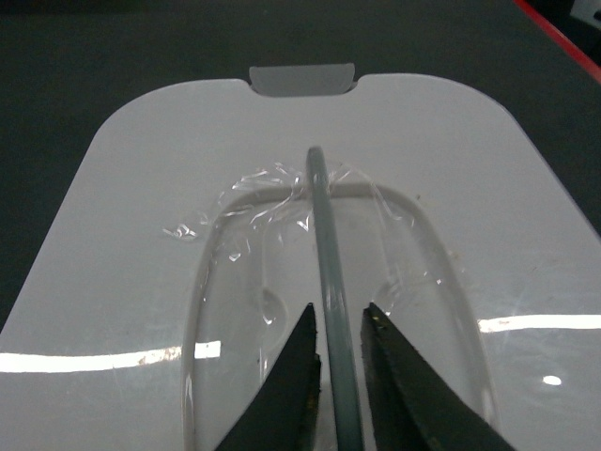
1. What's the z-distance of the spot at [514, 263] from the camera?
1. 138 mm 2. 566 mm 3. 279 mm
1.
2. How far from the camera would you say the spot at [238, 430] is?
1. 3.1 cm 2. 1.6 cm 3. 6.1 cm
3.
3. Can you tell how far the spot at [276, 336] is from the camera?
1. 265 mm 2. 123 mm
2.
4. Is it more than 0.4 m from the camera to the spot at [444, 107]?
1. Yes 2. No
2.
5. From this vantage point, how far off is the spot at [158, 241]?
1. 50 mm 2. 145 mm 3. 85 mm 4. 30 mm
2.
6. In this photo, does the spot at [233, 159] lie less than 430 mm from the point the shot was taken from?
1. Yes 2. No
1.
